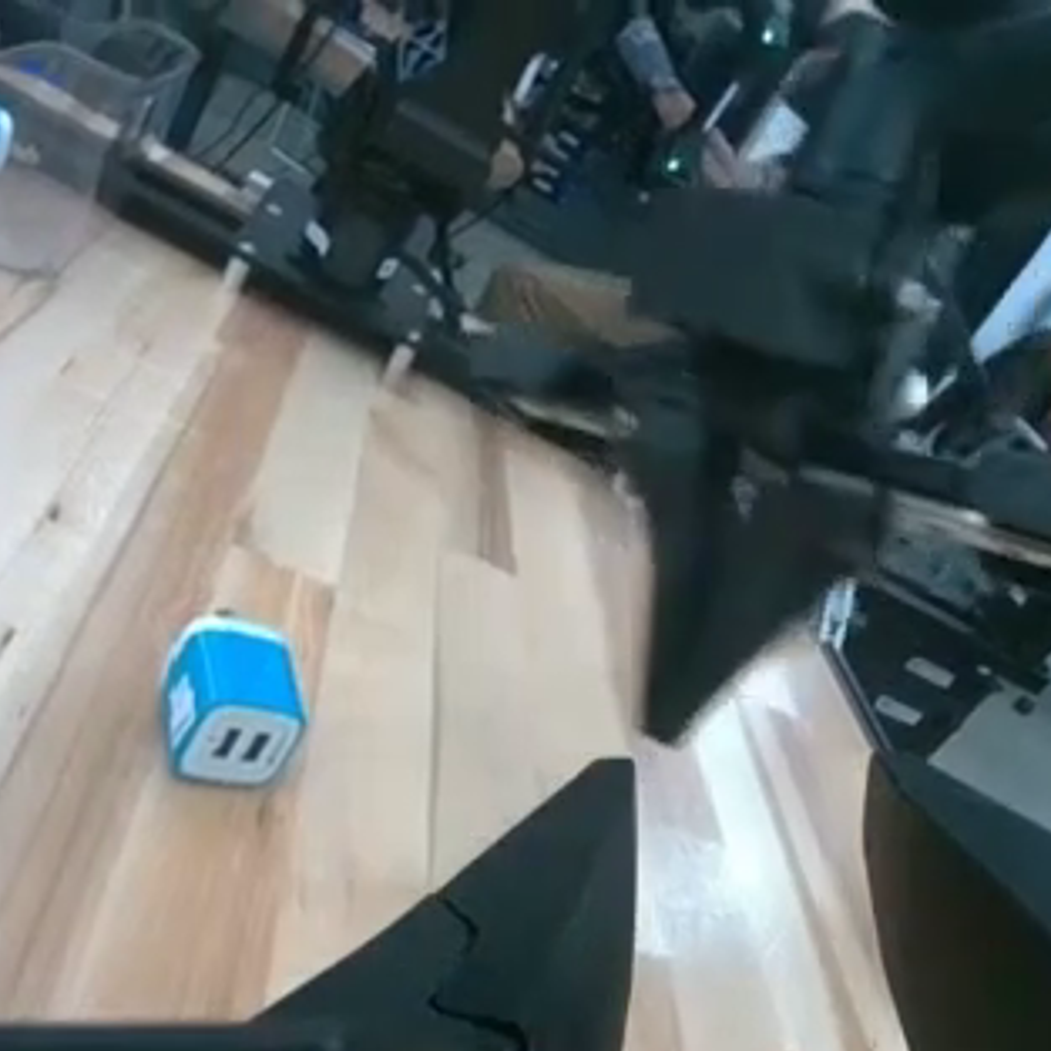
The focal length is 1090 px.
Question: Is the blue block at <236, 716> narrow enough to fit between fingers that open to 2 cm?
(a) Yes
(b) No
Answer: b

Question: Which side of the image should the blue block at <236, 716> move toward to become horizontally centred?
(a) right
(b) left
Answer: a

